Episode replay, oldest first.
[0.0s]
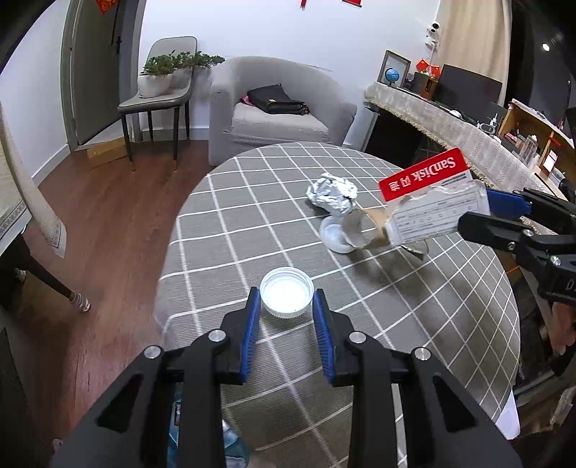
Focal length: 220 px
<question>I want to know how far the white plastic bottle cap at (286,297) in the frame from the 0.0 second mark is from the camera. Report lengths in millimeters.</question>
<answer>approx. 126 millimetres</answer>
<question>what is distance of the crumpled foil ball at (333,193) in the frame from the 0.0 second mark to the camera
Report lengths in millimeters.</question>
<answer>approx. 206 millimetres</answer>
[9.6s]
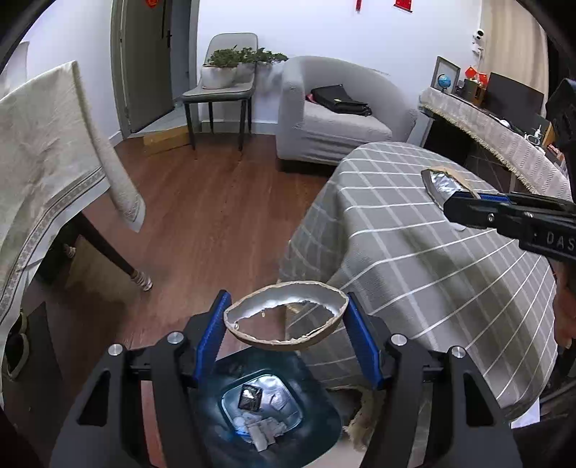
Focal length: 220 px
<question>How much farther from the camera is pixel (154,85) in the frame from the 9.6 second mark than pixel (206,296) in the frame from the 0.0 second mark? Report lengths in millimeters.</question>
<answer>1522 millimetres</answer>
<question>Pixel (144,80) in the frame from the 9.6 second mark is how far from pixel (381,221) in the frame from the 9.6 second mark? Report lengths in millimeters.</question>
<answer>approx. 2573 millimetres</answer>
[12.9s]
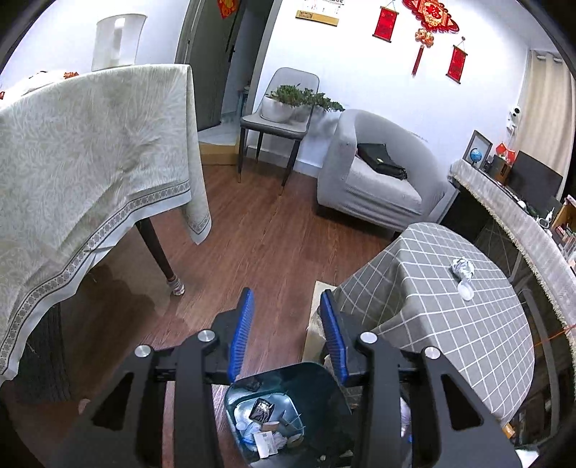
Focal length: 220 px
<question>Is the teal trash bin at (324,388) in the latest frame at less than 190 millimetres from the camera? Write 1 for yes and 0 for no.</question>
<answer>0</answer>
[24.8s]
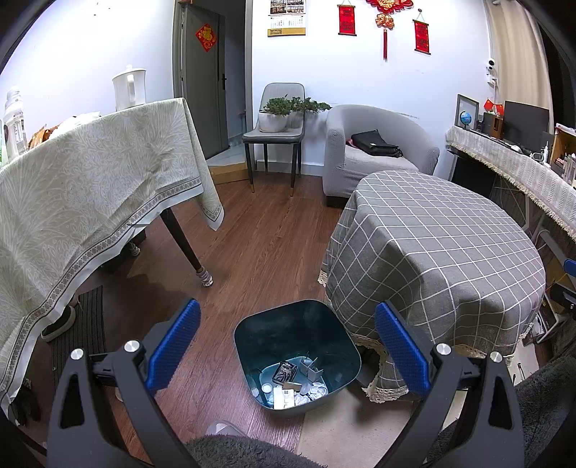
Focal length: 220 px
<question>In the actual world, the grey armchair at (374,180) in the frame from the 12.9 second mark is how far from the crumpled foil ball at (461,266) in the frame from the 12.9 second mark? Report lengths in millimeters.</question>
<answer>approx. 873 millimetres</answer>
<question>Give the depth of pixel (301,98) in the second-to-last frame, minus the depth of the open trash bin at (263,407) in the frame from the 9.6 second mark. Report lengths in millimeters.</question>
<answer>669 millimetres</answer>
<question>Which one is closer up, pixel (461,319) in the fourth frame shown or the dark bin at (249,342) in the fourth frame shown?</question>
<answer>pixel (461,319) in the fourth frame shown</answer>
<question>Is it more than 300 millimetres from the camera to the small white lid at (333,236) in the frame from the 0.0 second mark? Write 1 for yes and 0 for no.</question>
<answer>0</answer>
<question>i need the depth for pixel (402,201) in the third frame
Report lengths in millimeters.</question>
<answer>approx. 1108 millimetres</answer>
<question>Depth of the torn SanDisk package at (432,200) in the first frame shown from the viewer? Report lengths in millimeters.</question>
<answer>approx. 113 millimetres</answer>
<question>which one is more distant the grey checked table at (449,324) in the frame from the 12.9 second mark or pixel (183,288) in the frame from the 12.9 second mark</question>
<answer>pixel (183,288) in the frame from the 12.9 second mark</answer>
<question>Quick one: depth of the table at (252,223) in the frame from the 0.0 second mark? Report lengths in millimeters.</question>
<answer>approx. 201 millimetres</answer>
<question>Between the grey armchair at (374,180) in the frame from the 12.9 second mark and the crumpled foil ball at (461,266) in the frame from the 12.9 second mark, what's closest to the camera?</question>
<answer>the crumpled foil ball</answer>
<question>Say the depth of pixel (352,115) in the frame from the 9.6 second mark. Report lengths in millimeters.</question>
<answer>approx. 1045 millimetres</answer>
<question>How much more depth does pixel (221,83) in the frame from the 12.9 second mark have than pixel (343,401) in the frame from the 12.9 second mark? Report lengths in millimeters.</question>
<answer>approx. 1793 millimetres</answer>
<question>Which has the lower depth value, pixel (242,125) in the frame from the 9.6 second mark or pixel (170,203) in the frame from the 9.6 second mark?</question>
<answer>pixel (170,203) in the frame from the 9.6 second mark</answer>
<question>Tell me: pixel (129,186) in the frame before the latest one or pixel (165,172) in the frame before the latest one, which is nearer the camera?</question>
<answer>pixel (129,186) in the frame before the latest one</answer>
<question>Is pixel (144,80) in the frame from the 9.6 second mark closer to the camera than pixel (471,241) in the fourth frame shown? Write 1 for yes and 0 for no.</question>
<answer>0</answer>
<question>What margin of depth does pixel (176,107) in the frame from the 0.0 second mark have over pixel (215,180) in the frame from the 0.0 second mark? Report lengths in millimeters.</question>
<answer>approx. 677 millimetres</answer>
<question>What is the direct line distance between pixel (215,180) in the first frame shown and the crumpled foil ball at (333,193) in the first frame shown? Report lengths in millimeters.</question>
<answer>approx. 132 millimetres</answer>
